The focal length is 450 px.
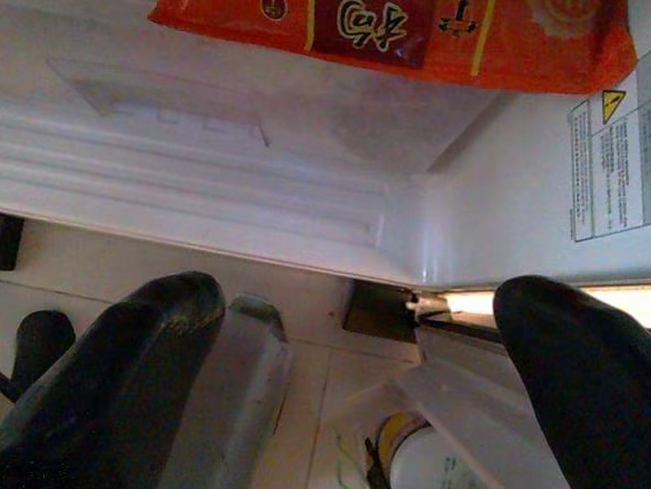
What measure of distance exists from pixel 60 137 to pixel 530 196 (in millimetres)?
478

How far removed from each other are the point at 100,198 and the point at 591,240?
466 millimetres

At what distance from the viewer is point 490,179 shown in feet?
1.08

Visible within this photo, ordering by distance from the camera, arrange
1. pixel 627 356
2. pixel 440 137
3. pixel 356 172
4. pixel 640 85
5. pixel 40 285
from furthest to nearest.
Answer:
1. pixel 40 285
2. pixel 356 172
3. pixel 440 137
4. pixel 640 85
5. pixel 627 356

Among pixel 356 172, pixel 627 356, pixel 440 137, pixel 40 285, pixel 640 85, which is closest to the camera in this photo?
pixel 627 356

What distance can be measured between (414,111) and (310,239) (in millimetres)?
200

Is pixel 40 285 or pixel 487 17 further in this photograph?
pixel 40 285

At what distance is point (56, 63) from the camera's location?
371 mm

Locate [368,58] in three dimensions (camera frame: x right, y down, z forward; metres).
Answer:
(0.019, -0.084, 0.203)

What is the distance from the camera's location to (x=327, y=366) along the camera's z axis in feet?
2.01

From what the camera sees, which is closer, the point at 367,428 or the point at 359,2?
the point at 359,2

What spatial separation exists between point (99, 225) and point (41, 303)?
0.18 metres

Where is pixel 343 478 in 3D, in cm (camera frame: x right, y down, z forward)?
(2.6, 32.5, 62.2)

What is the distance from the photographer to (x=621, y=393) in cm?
6.5

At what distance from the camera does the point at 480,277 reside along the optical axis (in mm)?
347

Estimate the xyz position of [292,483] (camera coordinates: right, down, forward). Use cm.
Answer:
(-4.5, 33.3, 62.2)

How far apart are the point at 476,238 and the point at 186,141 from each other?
1.041 feet

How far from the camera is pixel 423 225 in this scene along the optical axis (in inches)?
18.74

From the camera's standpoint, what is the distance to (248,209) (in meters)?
0.49

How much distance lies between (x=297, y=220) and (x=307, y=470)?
0.37 m

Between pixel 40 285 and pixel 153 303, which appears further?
pixel 40 285

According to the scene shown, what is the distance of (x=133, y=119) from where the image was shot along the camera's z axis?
1.564 ft

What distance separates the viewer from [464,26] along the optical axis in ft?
0.64
